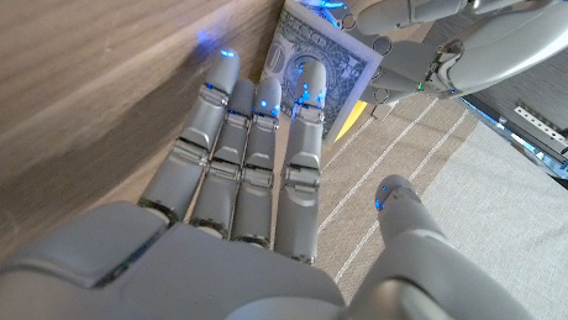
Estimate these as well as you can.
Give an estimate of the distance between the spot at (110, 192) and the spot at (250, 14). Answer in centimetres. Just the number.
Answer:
12.6
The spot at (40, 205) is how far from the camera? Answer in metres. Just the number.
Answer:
0.125
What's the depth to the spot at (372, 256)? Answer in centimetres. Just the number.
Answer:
75.0
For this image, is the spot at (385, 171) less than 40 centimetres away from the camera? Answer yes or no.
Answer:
No
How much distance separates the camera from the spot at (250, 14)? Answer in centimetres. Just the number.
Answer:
16.6
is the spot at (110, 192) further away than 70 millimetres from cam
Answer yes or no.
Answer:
Yes
